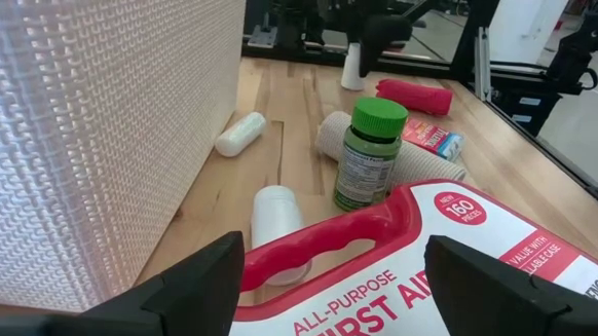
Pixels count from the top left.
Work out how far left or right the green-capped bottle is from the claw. Right: 2.1 inches
